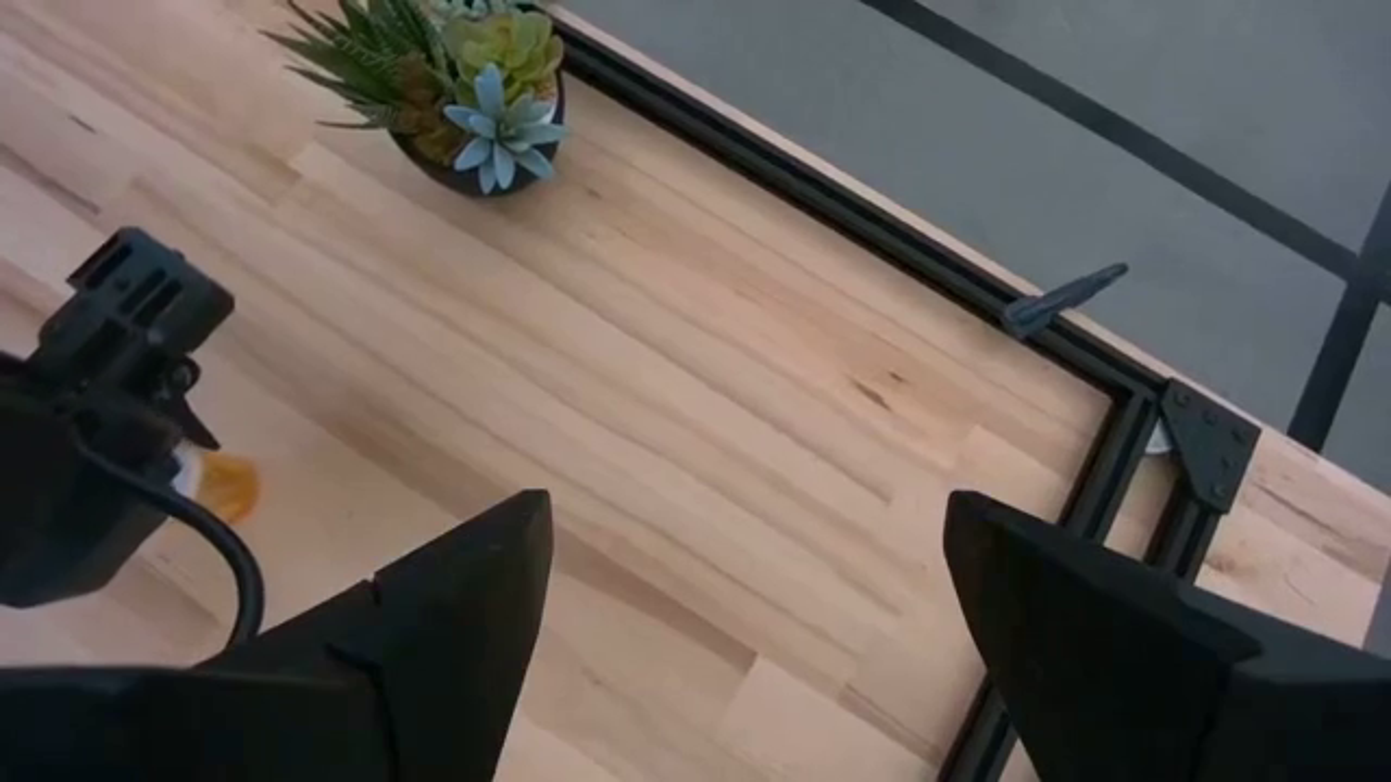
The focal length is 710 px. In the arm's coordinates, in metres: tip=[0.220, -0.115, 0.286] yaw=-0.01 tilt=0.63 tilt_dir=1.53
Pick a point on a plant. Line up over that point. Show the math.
Plant: pixel (509, 129)
Going straight down, the gripper lands at: (693, 575)
Error right in the image ≈ -0.100 m
Error up in the image ≈ 0.221 m
Image right, in the arm's axes = (cos(yaw), sin(yaw)) = (cos(-0.01), sin(-0.01)) = (1.000, -0.010)
Image up, in the arm's axes = (-sin(yaw), cos(yaw)) = (0.010, 1.000)
Move = error right · image right + error up · image up = -0.100 · (1.000, -0.010) + 0.221 · (0.010, 1.000) = (-0.098, 0.222) m
Goal = tip + move = (0.220, -0.115) + (-0.098, 0.222) = (0.122, 0.107) m
Distance to move = √((-0.098)² + 0.222²) = 0.243 m
Lined up before the move (within 0.02 m)? 0.243 ≥ 0.02, so no
